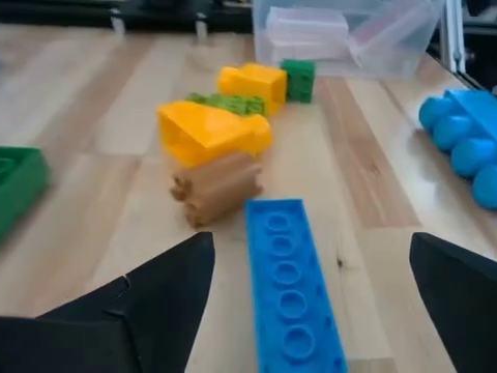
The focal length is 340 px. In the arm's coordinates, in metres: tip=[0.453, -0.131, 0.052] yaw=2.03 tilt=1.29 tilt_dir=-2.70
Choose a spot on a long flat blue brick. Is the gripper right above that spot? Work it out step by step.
Long flat blue brick: at (290, 285)
Where the gripper would land: (304, 325)
Error right in the image ≈ -0.005 m
Error up in the image ≈ 0.018 m
Image right, in the arm's axes = (cos(yaw), sin(yaw)) = (cos(2.03), sin(2.03)) = (-0.443, 0.896)
Image up, in the arm's axes = (-sin(yaw), cos(yaw)) = (-0.896, -0.443)
Move = error right · image right + error up · image up = -0.005 · (-0.443, 0.896) + 0.018 · (-0.896, -0.443) = (-0.014, -0.012) m
Goal = tip + move = (0.453, -0.131) + (-0.014, -0.012) = (0.439, -0.143) m
Distance to move = √((-0.014)² + (-0.012)²) = 0.018 m
Lined up (within 0.02 m)? 0.018 < 0.02, so yes
